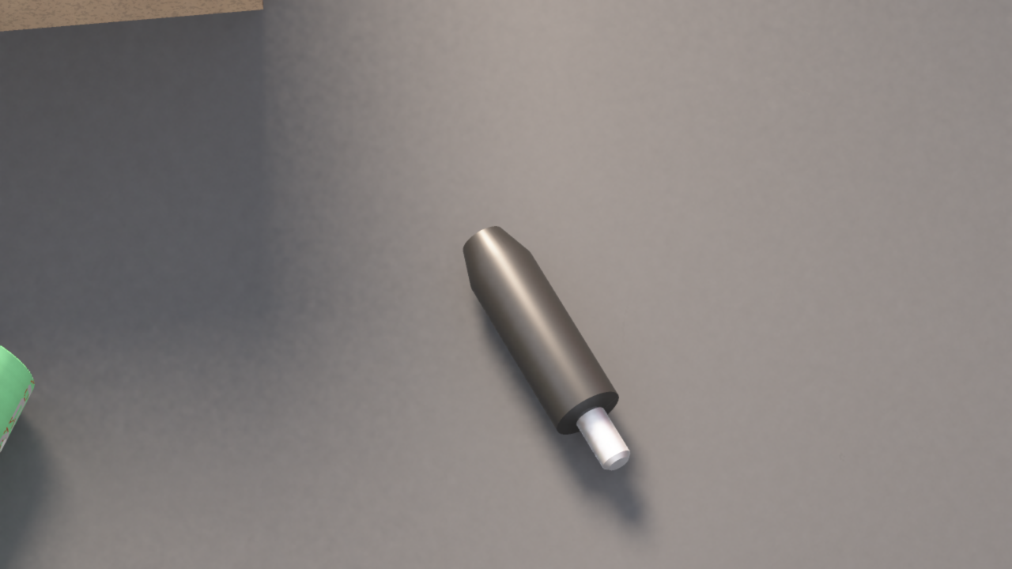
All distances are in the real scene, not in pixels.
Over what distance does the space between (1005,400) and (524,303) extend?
0.086 meters

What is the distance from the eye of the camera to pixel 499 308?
0.628m

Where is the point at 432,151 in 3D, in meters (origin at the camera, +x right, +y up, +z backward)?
(-0.013, 0.024, -0.654)

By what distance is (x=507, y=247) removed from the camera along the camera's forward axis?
632mm

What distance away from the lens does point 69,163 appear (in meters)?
0.656

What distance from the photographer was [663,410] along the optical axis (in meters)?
0.630

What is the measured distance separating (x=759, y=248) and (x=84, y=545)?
0.132 meters

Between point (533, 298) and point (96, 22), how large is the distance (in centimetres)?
10.5

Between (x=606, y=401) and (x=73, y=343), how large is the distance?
0.318 ft

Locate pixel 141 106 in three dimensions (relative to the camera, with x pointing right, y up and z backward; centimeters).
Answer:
(-6.7, 3.3, -66.0)

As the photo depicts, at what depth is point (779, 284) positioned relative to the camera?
64.0cm

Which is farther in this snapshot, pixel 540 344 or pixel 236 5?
pixel 236 5

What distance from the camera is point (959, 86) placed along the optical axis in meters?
0.656

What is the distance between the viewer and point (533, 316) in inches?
24.60

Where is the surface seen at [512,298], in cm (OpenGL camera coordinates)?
(0.1, -0.2, -62.7)

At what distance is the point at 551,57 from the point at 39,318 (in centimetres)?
10.6

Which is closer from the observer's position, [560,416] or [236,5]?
[560,416]

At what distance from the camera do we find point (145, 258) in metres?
0.647

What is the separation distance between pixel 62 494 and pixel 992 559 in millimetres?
162

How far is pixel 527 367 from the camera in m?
0.624
